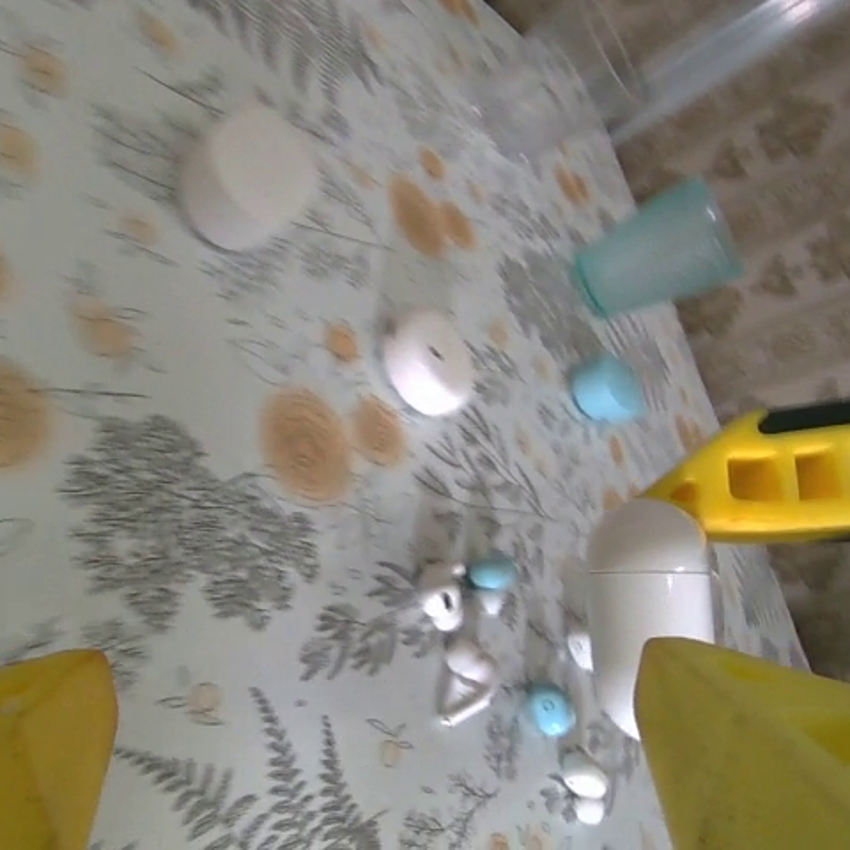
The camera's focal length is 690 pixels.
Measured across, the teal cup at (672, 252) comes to 67 millimetres.
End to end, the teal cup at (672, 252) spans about 112 millimetres.
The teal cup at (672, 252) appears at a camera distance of 470 millimetres.
